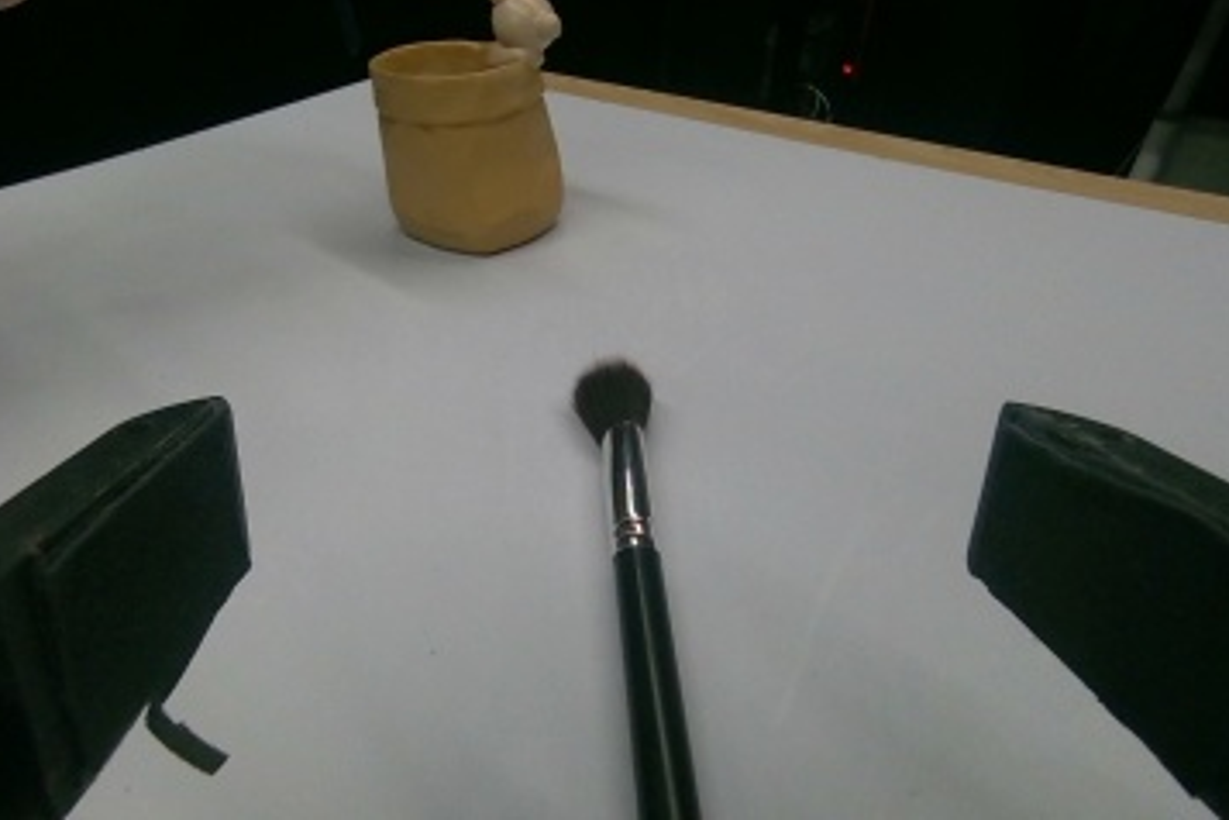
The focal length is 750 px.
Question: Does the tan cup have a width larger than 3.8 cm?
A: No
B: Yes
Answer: B

